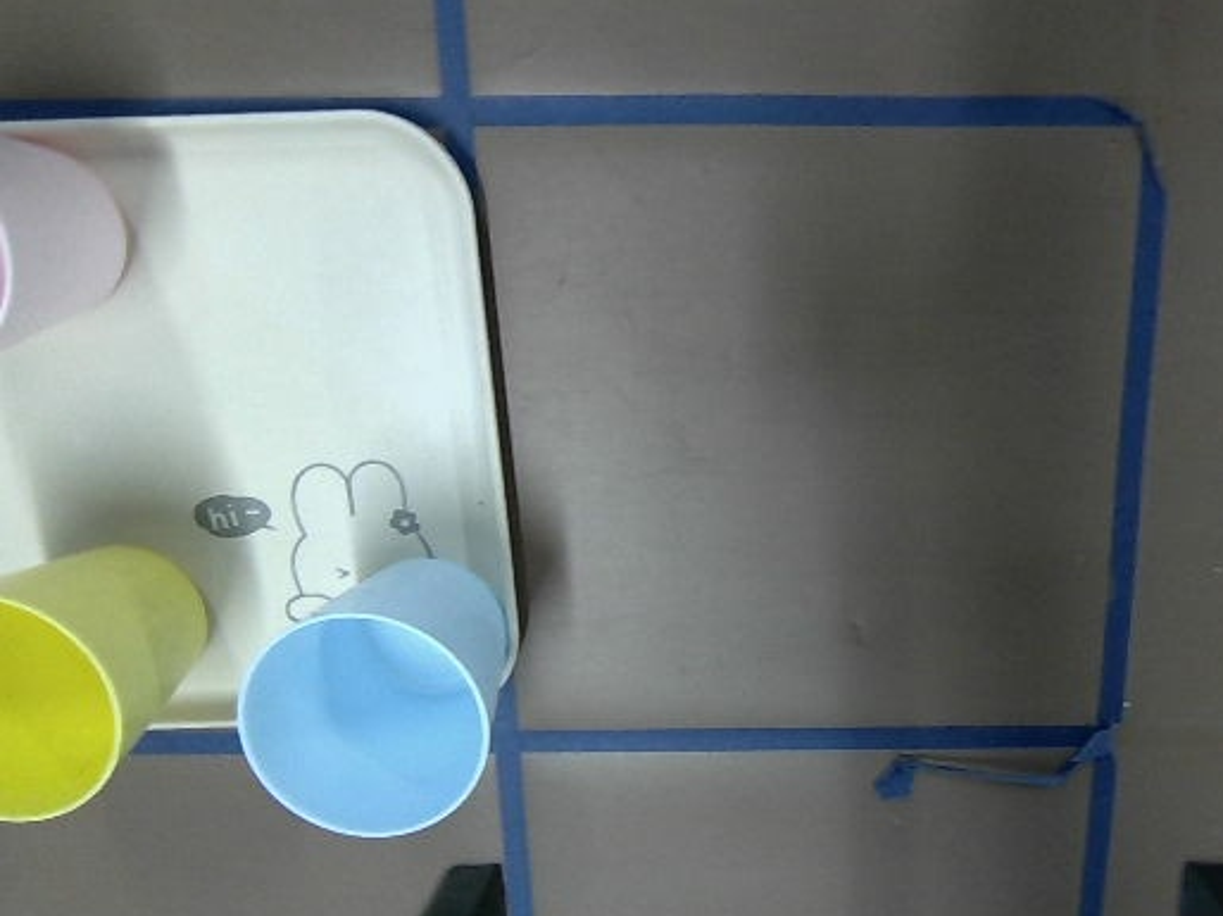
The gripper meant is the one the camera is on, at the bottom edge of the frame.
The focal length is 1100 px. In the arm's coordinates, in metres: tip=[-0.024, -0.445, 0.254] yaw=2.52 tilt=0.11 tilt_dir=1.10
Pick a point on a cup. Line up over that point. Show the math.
Cup: pixel (367, 710)
Going straight down, the gripper lands at: (792, 491)
Offset right in the image ≈ -0.157 m
Offset up in the image ≈ -0.071 m
Image right, in the arm's axes = (cos(yaw), sin(yaw)) = (cos(2.52), sin(2.52)) = (-0.813, 0.582)
Image up, in the arm's axes = (-sin(yaw), cos(yaw)) = (-0.582, -0.813)
Move = offset right × image right + offset up × image up = -0.157 × (-0.813, 0.582) + (-0.071) × (-0.582, -0.813) = (0.169, -0.034) m
New position = tip + move = (-0.024, -0.445) + (0.169, -0.034) = (0.145, -0.479) m
Distance to move = √(0.169² + (-0.034)²) = 0.172 m
Lined up before the move (within 0.02 m)? 0.172 ≥ 0.02, so no
